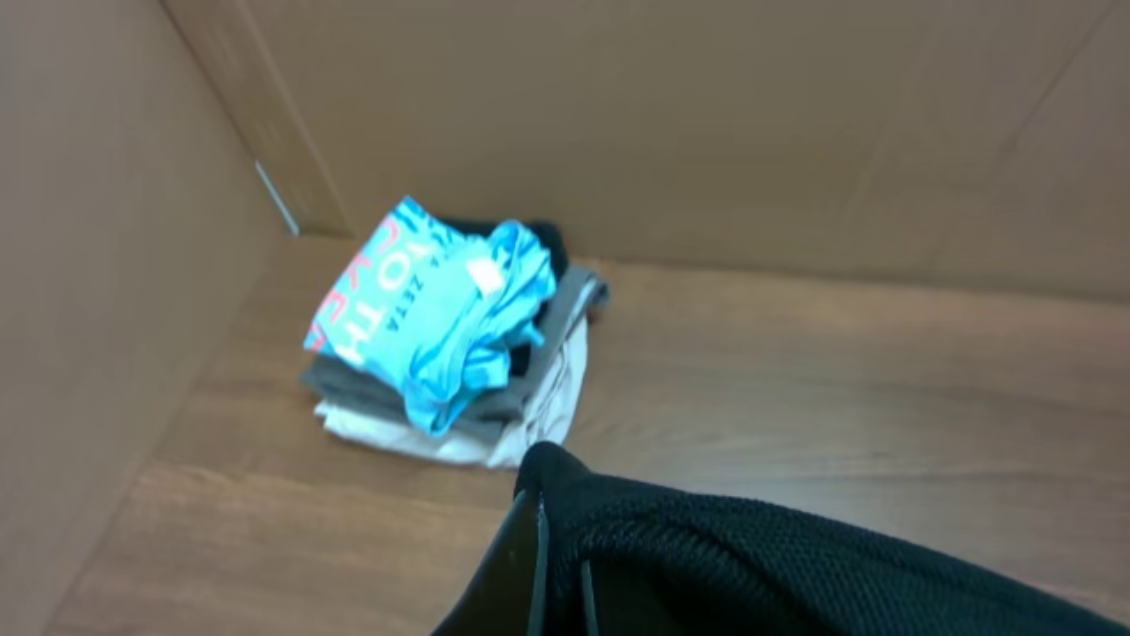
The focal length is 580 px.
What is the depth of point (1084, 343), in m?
0.715
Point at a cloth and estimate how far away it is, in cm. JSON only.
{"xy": [436, 297], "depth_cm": 56.2}
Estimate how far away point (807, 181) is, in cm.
67.4
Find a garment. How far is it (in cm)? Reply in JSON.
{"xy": [339, 382], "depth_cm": 62.4}
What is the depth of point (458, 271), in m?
0.571
